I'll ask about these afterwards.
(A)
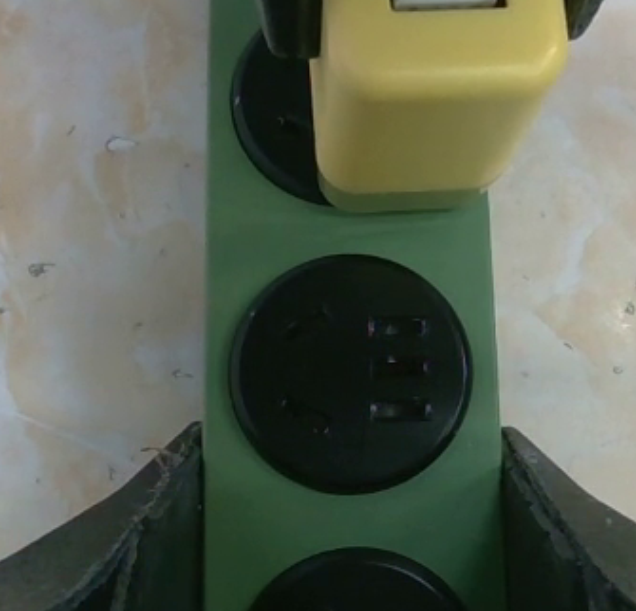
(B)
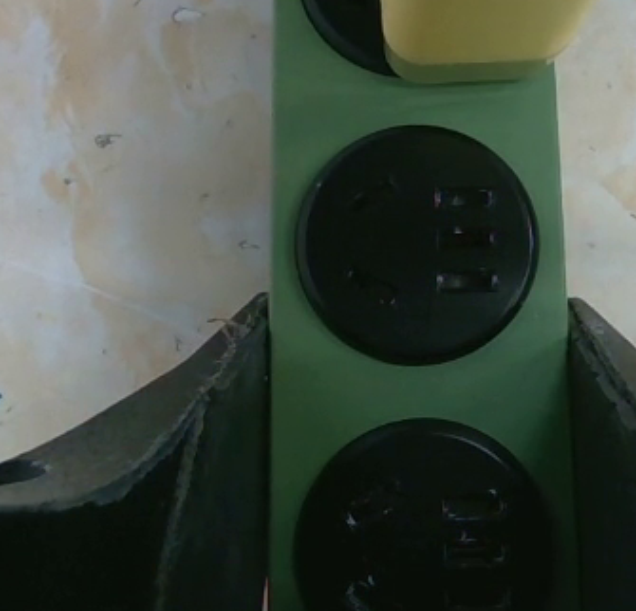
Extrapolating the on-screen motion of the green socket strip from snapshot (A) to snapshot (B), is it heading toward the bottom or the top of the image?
the top
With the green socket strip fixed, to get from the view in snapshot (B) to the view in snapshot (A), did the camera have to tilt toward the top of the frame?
yes
